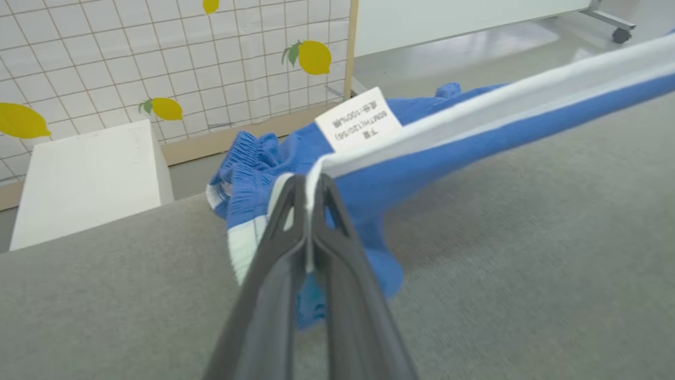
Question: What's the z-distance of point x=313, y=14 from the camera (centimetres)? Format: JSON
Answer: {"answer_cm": 67}

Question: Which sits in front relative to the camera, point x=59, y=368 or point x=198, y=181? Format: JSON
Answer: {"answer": "point x=59, y=368"}

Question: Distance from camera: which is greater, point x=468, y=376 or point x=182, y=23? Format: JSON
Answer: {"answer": "point x=182, y=23"}

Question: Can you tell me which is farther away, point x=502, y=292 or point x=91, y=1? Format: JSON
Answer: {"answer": "point x=91, y=1"}

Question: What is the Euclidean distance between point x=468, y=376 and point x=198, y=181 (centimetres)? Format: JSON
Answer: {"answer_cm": 70}

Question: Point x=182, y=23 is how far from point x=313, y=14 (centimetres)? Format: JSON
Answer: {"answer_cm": 26}

